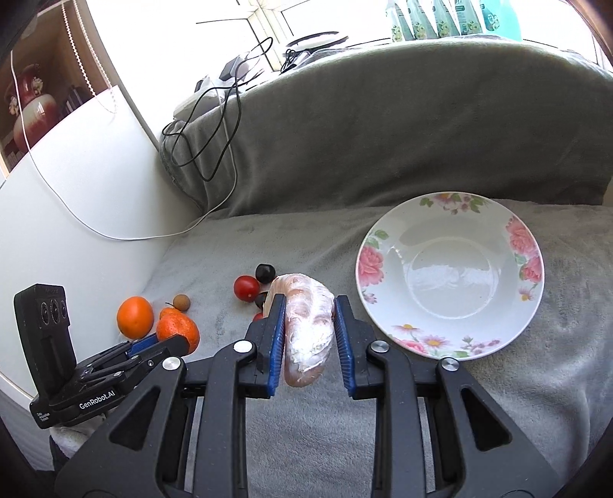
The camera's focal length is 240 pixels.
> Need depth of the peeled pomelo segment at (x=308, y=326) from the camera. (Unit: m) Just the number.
0.099
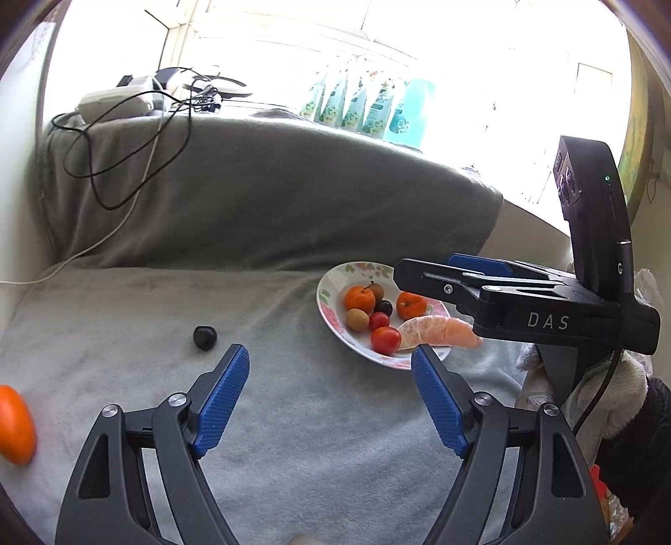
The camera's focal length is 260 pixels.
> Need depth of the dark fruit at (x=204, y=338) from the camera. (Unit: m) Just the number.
0.223
